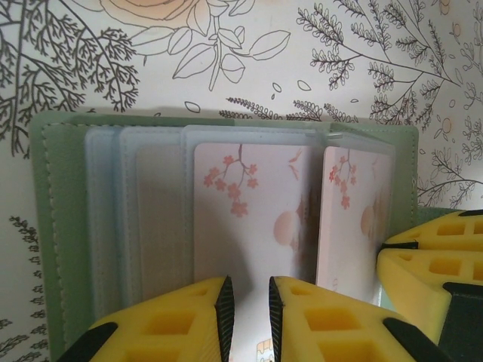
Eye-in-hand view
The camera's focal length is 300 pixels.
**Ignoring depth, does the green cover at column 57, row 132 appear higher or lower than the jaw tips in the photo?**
Higher

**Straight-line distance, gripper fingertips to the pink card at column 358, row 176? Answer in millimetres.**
Around 62 mm

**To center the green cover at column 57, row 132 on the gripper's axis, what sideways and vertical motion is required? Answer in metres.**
Left: 0.051 m and up: 0.050 m

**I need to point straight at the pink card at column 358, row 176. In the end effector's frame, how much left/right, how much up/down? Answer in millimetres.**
Right: 44 mm and up: 22 mm

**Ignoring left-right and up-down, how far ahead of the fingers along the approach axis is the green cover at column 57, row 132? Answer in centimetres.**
Around 0.6 cm

